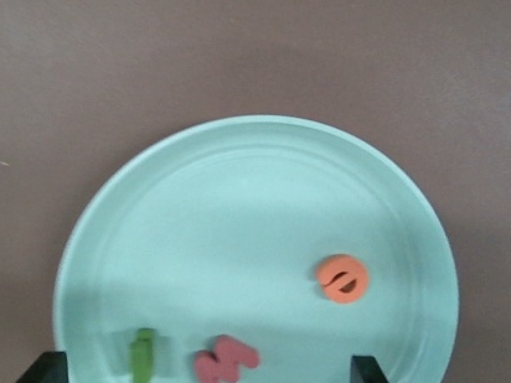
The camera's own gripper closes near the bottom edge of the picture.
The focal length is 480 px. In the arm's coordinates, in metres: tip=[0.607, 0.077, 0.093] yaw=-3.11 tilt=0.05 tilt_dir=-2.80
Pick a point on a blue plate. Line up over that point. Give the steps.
Blue plate: pixel (199, 246)
Spot straight below the gripper: (214, 288)
Error right in the picture ≈ -0.007 m
Error up in the picture ≈ 0.023 m
Picture right, in the arm's axes = (cos(yaw), sin(yaw)) = (cos(-3.11), sin(-3.11)) = (-1.000, -0.032)
Picture up, in the arm's axes = (-sin(yaw), cos(yaw)) = (0.032, -1.000)
Move = error right × picture right + error up × picture up = -0.007 × (-1.000, -0.032) + 0.023 × (0.032, -1.000) = (0.008, -0.023) m
Target = tip + move = (0.607, 0.077) + (0.008, -0.023) = (0.615, 0.054) m
Distance to move = √(0.008² + (-0.023)²) = 0.024 m
Lined up before the move (within 0.02 m)? 0.024 ≥ 0.02, so no
